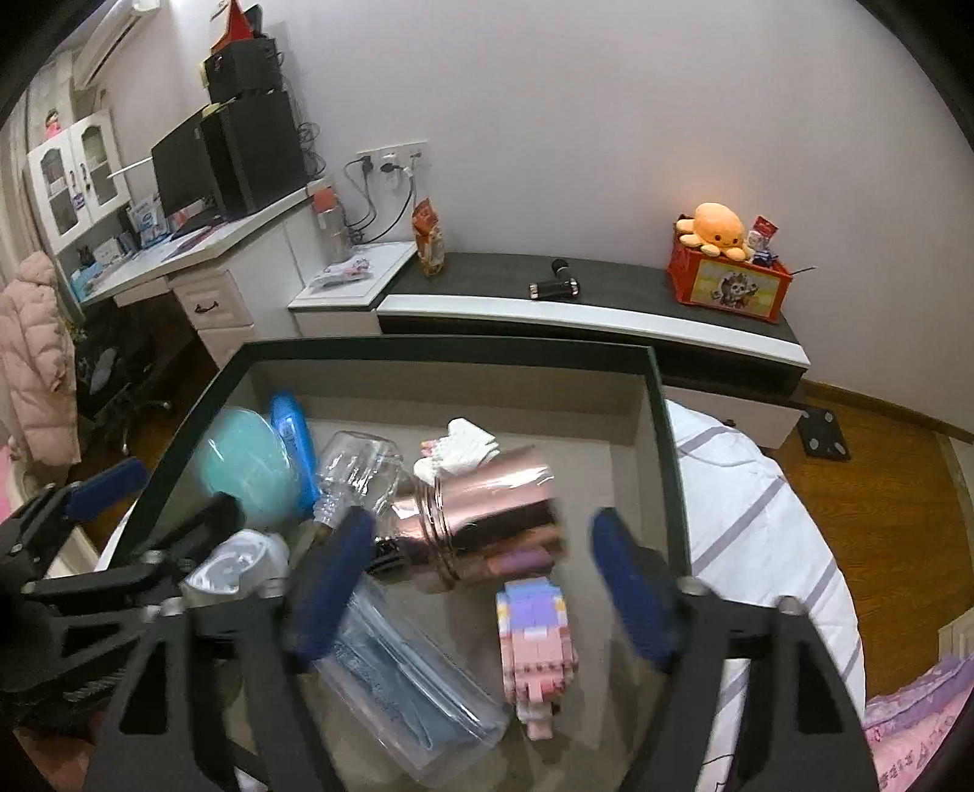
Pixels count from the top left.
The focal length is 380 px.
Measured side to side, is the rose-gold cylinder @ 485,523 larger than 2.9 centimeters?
Yes
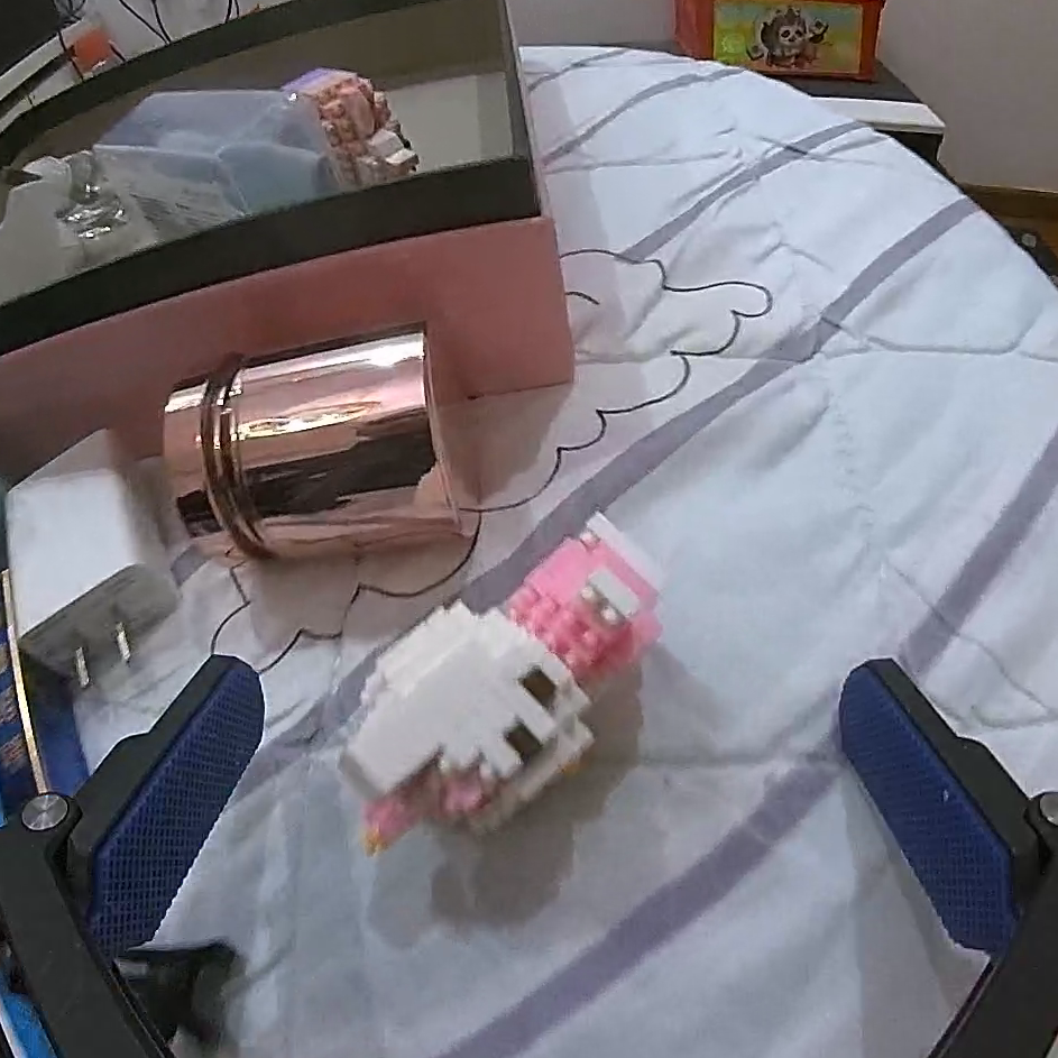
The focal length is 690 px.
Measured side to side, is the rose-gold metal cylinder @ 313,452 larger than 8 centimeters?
No
